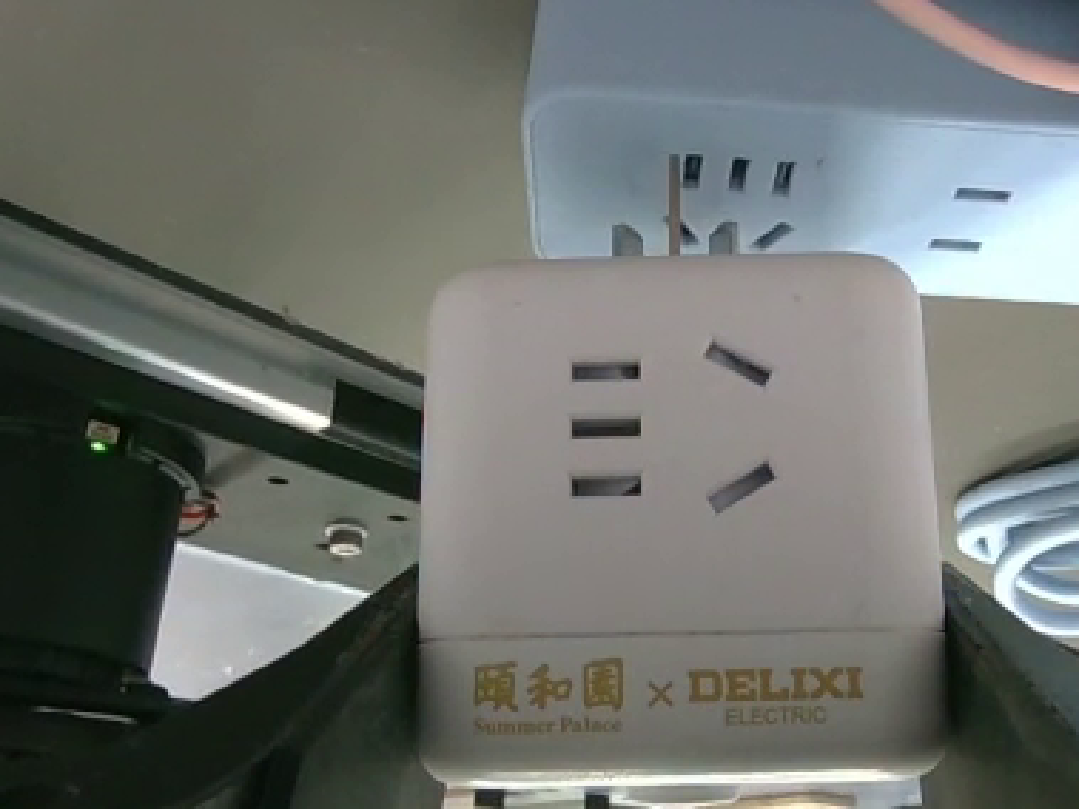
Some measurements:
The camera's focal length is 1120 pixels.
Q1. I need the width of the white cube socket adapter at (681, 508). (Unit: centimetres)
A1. approx. 5.5 centimeters

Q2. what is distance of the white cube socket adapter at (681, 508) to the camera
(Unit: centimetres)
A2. approx. 11.8 centimeters

